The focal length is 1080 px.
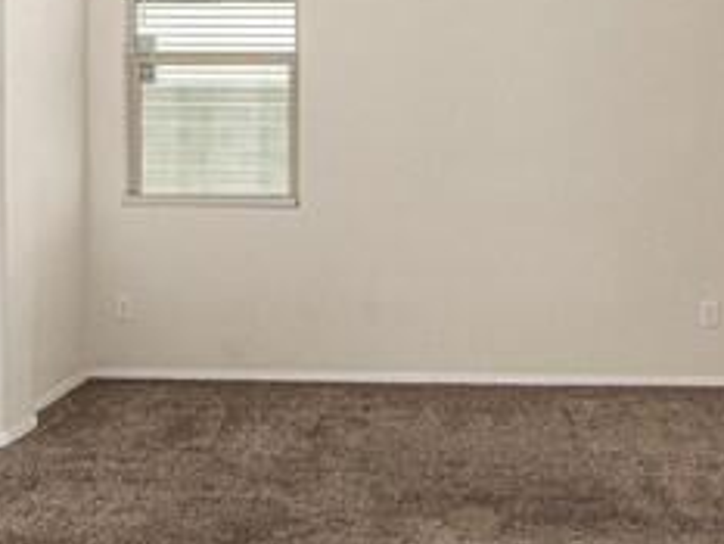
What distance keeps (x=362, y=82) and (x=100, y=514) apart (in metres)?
2.45

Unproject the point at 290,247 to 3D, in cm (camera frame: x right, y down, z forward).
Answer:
(-34, -13, 529)

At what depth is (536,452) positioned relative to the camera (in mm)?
4177

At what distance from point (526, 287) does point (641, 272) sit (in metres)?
0.55

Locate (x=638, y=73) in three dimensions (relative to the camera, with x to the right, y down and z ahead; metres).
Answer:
(1.32, -0.95, 5.03)

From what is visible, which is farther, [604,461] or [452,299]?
[452,299]

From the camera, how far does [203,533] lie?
3377mm

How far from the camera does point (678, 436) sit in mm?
4364

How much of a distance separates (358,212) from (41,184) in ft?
4.83

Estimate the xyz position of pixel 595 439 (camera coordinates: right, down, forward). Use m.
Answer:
(0.92, 0.64, 4.34)

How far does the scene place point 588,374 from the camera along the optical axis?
524cm

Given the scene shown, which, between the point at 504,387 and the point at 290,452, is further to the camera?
the point at 504,387

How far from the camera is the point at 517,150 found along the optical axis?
16.8ft

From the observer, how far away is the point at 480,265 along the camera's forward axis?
522 centimetres

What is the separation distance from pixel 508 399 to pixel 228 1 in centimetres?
231

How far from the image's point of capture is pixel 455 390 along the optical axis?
16.9 ft

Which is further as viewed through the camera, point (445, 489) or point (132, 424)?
point (132, 424)

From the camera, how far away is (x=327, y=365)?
17.5ft

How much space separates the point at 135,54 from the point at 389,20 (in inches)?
50.0

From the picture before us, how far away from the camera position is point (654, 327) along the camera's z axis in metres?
5.20

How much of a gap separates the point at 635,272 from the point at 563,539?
2.14 metres
